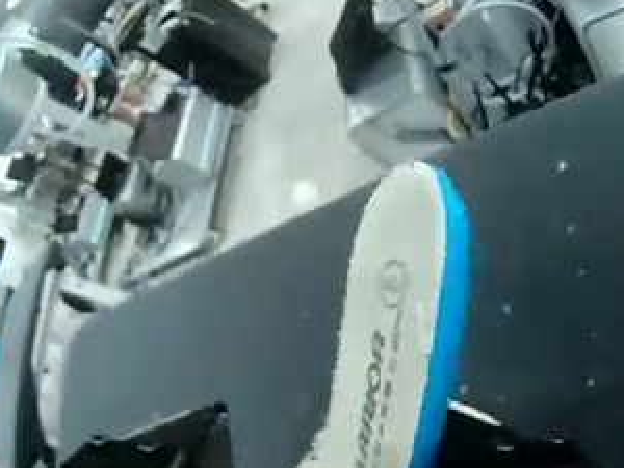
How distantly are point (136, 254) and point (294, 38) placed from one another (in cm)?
146.9

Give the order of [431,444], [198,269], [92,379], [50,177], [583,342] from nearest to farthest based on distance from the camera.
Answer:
[431,444]
[583,342]
[198,269]
[92,379]
[50,177]

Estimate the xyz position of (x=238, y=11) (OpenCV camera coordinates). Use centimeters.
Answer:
(-39.3, -117.6, 209.7)

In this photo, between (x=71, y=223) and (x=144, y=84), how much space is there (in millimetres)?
1191

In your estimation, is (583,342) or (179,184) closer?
(583,342)

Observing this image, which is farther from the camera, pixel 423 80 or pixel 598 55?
pixel 423 80

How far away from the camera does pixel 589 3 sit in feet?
2.092

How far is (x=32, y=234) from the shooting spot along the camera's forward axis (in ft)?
11.009

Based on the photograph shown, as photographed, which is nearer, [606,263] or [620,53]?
[606,263]

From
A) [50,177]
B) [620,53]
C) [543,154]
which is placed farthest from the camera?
[50,177]

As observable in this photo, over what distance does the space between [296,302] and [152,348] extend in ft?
0.629

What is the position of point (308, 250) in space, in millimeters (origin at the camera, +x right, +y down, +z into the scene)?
(-2, 10, 266)

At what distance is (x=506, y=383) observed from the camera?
6.00 inches

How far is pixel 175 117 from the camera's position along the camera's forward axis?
1.929 meters

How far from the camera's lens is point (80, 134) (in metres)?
1.887

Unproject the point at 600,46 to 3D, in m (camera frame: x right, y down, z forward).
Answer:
(0.555, -0.374, 0.669)

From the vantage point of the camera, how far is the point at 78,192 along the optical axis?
3.414 m

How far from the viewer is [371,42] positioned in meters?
0.988

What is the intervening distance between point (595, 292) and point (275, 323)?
181mm

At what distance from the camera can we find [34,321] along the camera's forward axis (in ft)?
3.430

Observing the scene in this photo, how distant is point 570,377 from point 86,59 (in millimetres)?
2520

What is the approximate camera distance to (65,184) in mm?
3412

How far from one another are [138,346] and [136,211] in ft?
6.486
